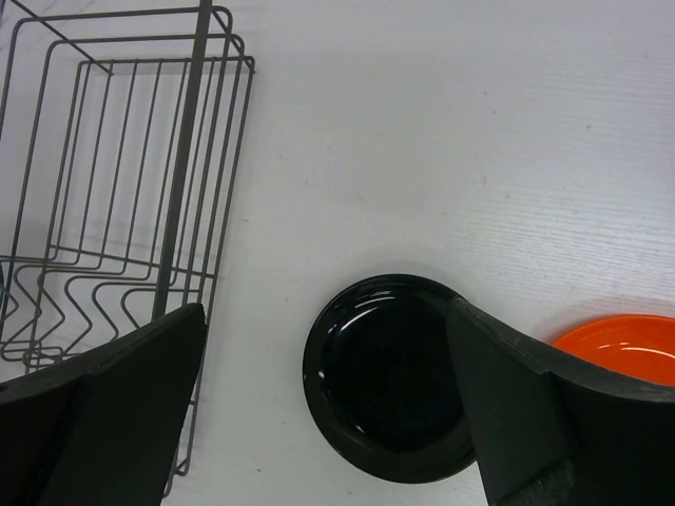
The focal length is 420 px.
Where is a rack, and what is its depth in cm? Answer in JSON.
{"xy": [122, 129], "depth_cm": 42.1}
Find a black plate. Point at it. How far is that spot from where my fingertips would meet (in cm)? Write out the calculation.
Where the fingertips would meet: pixel (324, 310), depth ≈ 14.9 cm
Black plate: pixel (378, 374), depth ≈ 31.5 cm
Forward = object depth - fingertip depth = 31.5 - 14.9 = 16.6 cm
Right of the fingertips ≈ 3.4 cm
Down from the fingertips ≈ 7.1 cm
Total distance = √(forward² + right² + down²) = √(16.6² + 3.4² + 7.1²) = 18.4 cm
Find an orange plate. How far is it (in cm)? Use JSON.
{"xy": [634, 345], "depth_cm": 26.4}
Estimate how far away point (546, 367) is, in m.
0.08
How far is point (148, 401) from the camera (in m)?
0.10
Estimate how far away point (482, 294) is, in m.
0.30
